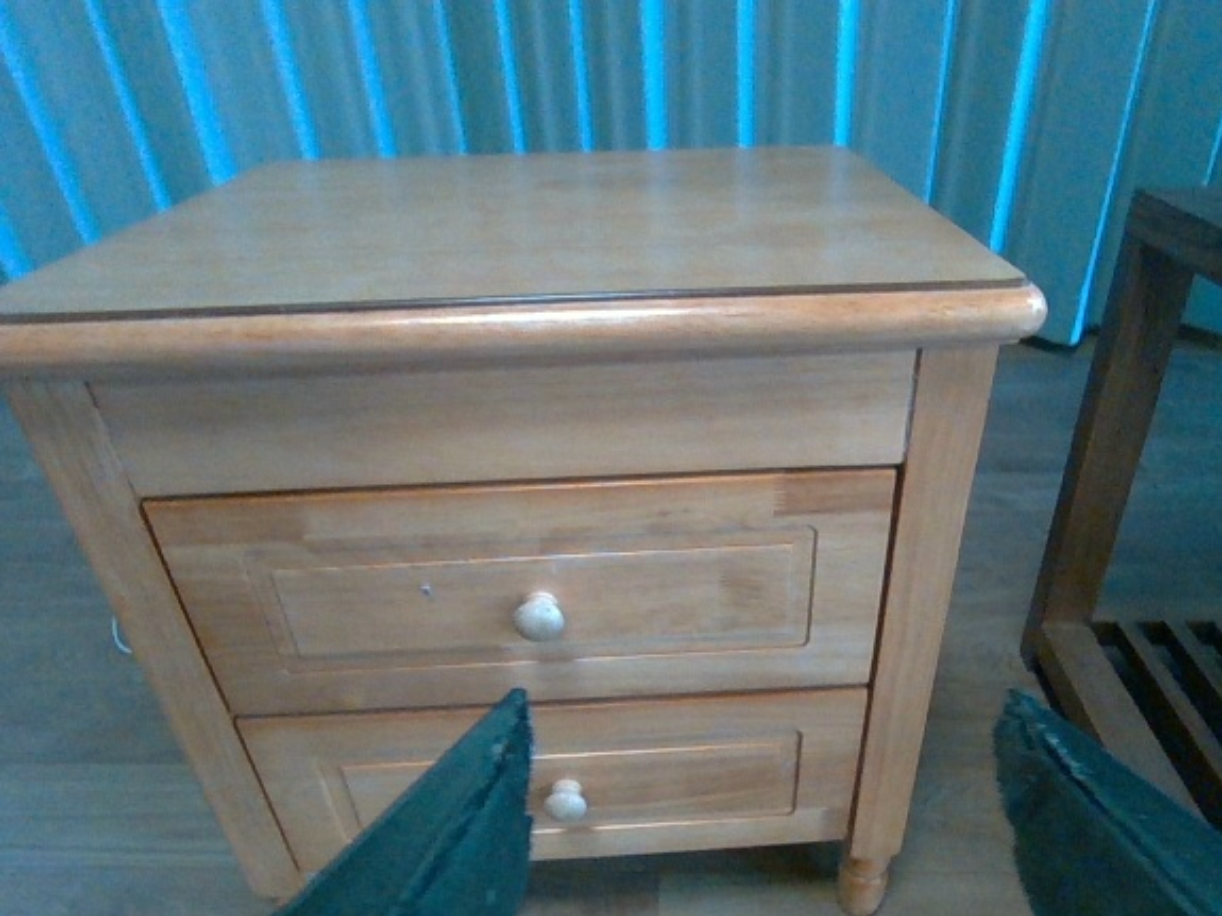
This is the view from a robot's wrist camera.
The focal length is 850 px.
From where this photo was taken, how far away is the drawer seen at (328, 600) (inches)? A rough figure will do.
17
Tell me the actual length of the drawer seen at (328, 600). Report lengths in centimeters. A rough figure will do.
36
